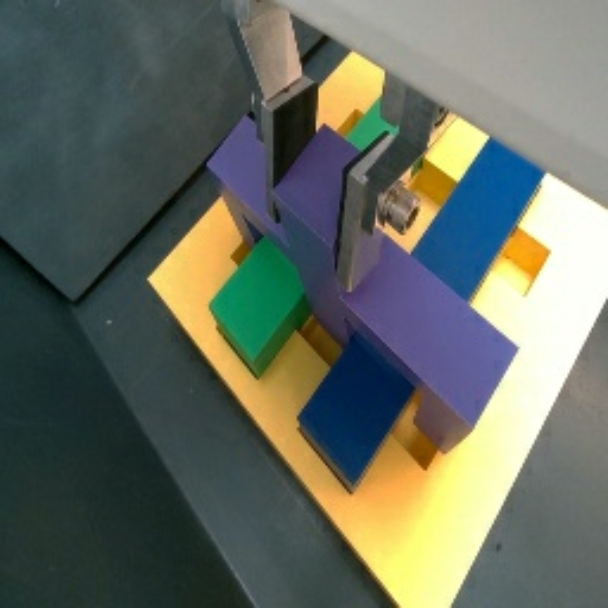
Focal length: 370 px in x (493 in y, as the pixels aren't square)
How long would a straight line from point (138, 255) to point (260, 20) be?
a) 0.418 metres
b) 0.257 metres
b) 0.257 metres
how much farther is point (260, 450) compared to point (371, 205)
a) 0.259 metres
b) 0.156 metres
b) 0.156 metres
How far does point (260, 20) lie from the point of view of this shot?
a) 0.175 metres
b) 0.409 metres
c) 0.115 metres
d) 0.268 metres
c) 0.115 metres
Which object, point (352, 224) or point (103, 393), has more distance to the camera?
a) point (103, 393)
b) point (352, 224)
a) point (103, 393)
How far away from the viewer does point (193, 328) sit?
a) 0.242 metres
b) 0.367 metres
a) 0.242 metres
